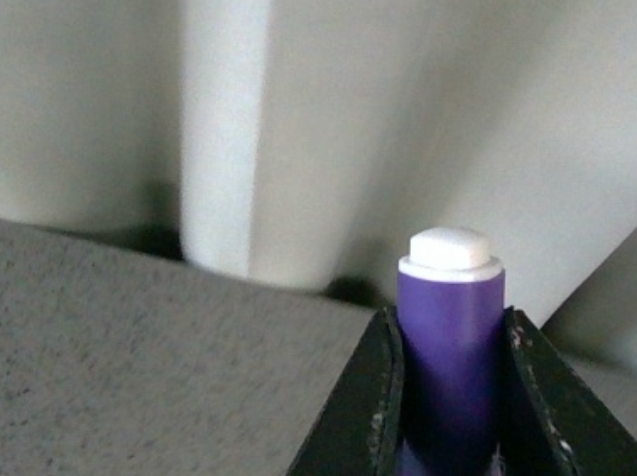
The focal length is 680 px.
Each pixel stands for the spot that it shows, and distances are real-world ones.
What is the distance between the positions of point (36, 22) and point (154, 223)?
15.5 cm

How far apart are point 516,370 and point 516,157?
0.217 meters

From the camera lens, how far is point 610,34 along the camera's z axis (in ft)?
0.729

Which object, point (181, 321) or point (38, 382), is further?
point (181, 321)

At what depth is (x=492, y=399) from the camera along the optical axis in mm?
90

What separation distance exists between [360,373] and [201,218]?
0.301m

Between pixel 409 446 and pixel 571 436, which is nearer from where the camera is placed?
pixel 571 436

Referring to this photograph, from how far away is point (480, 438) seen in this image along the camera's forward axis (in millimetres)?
91

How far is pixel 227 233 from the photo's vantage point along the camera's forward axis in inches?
14.88

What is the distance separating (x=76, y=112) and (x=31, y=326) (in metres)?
0.119

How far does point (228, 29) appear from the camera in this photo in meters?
0.247

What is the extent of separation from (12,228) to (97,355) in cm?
9.7

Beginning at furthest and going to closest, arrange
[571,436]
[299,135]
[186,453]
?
[186,453] > [299,135] > [571,436]

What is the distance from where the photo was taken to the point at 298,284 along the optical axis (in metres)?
0.429

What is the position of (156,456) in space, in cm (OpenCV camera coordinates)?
(-8.1, 11.0, 35.7)

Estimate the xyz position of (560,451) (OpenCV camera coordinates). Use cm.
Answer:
(2.5, 2.2, 7.0)

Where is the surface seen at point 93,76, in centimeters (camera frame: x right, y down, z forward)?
(-11.0, -8.0, 33.7)

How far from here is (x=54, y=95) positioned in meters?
0.346

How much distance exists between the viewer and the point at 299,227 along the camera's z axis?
0.376 metres

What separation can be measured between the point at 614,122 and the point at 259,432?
24.1 centimetres

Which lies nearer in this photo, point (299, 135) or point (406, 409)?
point (406, 409)

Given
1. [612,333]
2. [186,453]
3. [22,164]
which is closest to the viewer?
[186,453]

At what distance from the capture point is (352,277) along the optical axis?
1.398 feet
